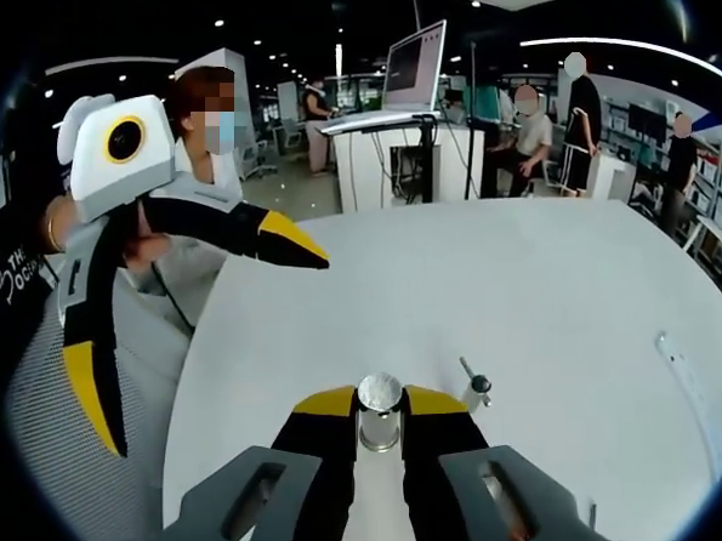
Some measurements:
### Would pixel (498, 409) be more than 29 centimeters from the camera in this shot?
no

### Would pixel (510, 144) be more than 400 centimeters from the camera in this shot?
no

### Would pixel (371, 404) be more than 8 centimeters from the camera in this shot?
yes

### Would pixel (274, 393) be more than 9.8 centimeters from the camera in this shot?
yes

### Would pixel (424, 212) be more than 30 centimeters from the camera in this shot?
yes

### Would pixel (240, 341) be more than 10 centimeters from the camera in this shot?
yes

